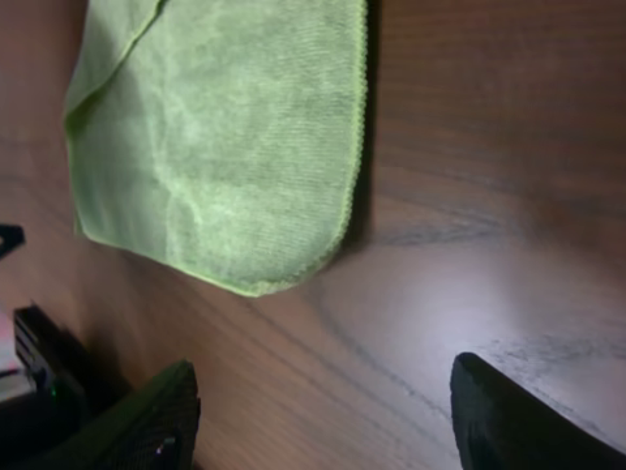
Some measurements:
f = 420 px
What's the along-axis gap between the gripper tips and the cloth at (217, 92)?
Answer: Close to 6.7 inches.
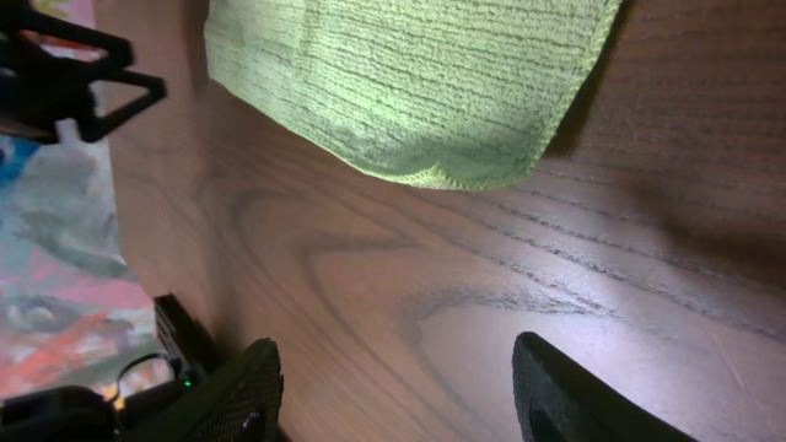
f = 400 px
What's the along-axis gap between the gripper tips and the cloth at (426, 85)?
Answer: Close to 3.8 inches.
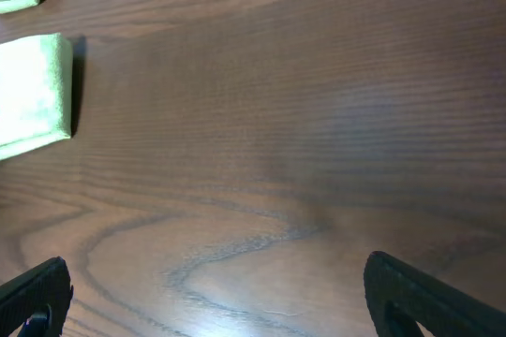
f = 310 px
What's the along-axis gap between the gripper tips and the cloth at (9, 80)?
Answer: Close to 9.9 inches.
